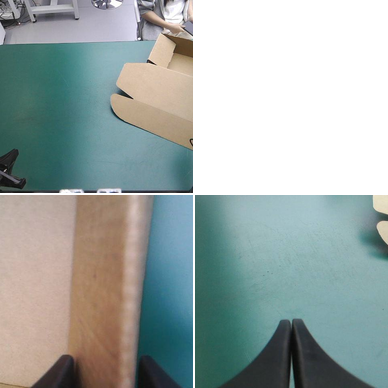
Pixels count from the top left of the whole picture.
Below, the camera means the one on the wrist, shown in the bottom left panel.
<question>Compute the distance along the gripper's forward axis from the finger tips to the brown cut-board box at [5, 288].</question>
<answer>7.9 cm</answer>
<question>what's the in-plane offset to the brown cut-board box at [5, 288] from the tool tip's line</question>
<answer>7.4 cm left / 1.9 cm up</answer>
